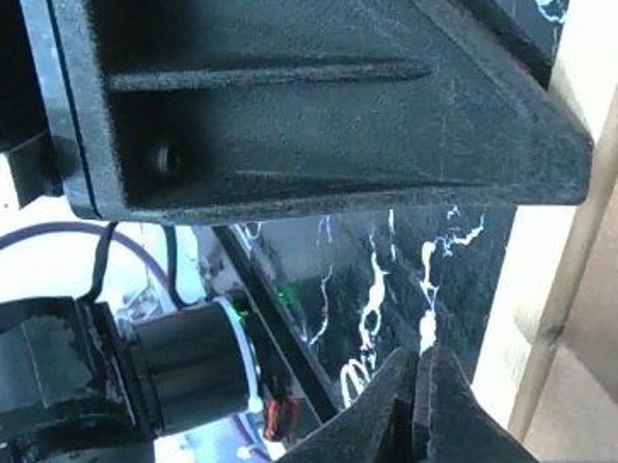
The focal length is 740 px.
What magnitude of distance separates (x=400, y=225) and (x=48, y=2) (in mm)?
135

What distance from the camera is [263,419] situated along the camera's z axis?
1.290 ft

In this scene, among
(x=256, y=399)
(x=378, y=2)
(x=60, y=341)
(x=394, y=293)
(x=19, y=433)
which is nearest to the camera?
(x=378, y=2)

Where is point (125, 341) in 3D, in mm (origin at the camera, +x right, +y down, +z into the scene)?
(-88, 55, 383)

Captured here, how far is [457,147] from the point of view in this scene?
124mm

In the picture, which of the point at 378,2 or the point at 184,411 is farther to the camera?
the point at 184,411

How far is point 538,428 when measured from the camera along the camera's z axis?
0.556ft

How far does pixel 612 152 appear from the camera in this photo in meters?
0.126

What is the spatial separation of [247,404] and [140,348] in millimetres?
60

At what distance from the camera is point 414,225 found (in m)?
0.220

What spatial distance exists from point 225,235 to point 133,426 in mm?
128

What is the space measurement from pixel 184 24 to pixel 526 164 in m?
0.060

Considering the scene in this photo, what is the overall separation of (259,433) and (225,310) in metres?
0.070

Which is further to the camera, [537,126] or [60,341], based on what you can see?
[60,341]

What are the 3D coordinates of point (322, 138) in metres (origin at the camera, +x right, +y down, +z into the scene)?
(0.003, -0.016, 0.128)

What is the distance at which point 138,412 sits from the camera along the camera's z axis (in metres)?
0.360

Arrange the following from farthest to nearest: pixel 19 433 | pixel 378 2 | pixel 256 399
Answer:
pixel 256 399
pixel 19 433
pixel 378 2

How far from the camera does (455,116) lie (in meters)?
0.122

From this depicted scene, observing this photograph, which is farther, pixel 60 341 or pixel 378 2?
pixel 60 341

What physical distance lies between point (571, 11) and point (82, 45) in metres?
0.078

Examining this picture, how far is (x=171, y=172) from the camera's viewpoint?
132 mm

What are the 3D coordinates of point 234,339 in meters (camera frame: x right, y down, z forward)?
(-0.037, 0.056, 0.391)

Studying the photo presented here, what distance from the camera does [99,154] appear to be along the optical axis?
122mm
